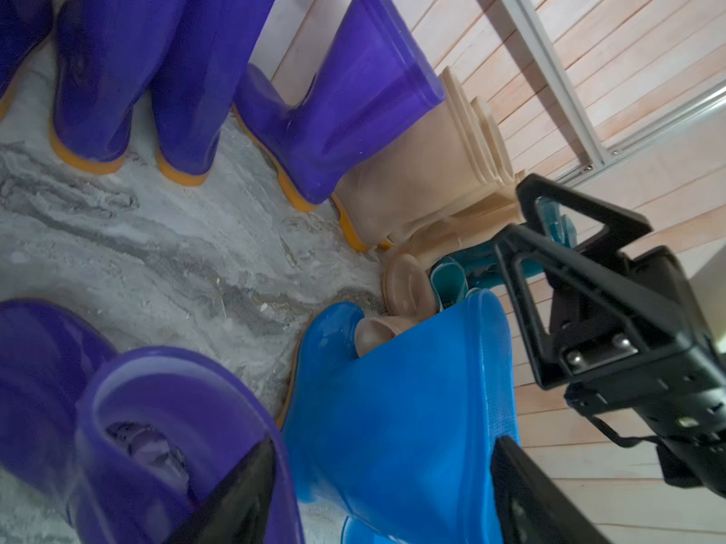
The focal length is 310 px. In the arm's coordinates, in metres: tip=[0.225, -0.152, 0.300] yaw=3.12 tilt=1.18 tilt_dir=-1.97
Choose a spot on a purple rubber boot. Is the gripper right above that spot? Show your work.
Purple rubber boot: pixel (115, 36)
Going straight down, the gripper lands at: (171, 474)
Error right in the image ≈ -0.144 m
Error up in the image ≈ 0.225 m
Image right, in the arm's axes = (cos(yaw), sin(yaw)) = (cos(3.12), sin(3.12)) = (-1.000, 0.022)
Image up, in the arm's axes = (-sin(yaw), cos(yaw)) = (-0.022, -1.000)
Move = error right * image right + error up * image up = -0.144 * (-1.000, 0.022) + 0.225 * (-0.022, -1.000) = (0.139, -0.228) m
Target = tip + move = (0.225, -0.152) + (0.139, -0.228) = (0.364, -0.380) m
Distance to move = sqrt(0.139^2 + (-0.228)^2) = 0.267 m
Lined up (within 0.02 m)? 0.267 >= 0.02, so no
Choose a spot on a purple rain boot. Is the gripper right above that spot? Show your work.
Purple rain boot: pixel (375, 89)
Going straight down, the gripper lands at: (171, 474)
Error right in the image ≈ 0.043 m
Error up in the image ≈ 0.344 m
Image right, in the arm's axes = (cos(yaw), sin(yaw)) = (cos(3.12), sin(3.12)) = (-1.000, 0.022)
Image up, in the arm's axes = (-sin(yaw), cos(yaw)) = (-0.022, -1.000)
Move = error right * image right + error up * image up = 0.043 * (-1.000, 0.022) + 0.344 * (-0.022, -1.000) = (-0.051, -0.343) m
Target = tip + move = (0.225, -0.152) + (-0.051, -0.343) = (0.174, -0.495) m
Distance to move = sqrt((-0.051)^2 + (-0.343)^2) = 0.347 m
Lined up (within 0.02 m)? 0.347 >= 0.02, so no
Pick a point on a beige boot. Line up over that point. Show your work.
Beige boot: pixel (435, 168)
Going straight down, the gripper lands at: (171, 474)
Error right in the image ≈ 0.165 m
Error up in the image ≈ 0.333 m
Image right, in the arm's axes = (cos(yaw), sin(yaw)) = (cos(3.12), sin(3.12)) = (-1.000, 0.022)
Image up, in the arm's axes = (-sin(yaw), cos(yaw)) = (-0.022, -1.000)
Move = error right * image right + error up * image up = 0.165 * (-1.000, 0.022) + 0.333 * (-0.022, -1.000) = (-0.172, -0.329) m
Target = tip + move = (0.225, -0.152) + (-0.172, -0.329) = (0.053, -0.481) m
Distance to move = sqrt((-0.172)^2 + (-0.329)^2) = 0.371 m
Already lined up (within 0.02 m)? 0.371 >= 0.02, so no
